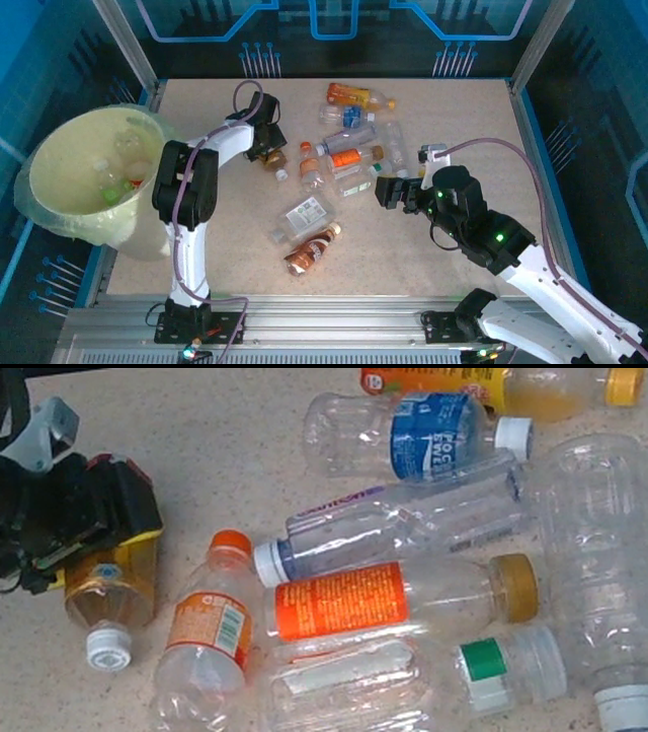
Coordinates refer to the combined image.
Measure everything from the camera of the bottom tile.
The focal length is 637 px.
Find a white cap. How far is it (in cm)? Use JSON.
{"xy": [107, 650], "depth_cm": 44.2}
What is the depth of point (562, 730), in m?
0.342
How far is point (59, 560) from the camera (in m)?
0.442
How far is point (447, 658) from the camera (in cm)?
34.2
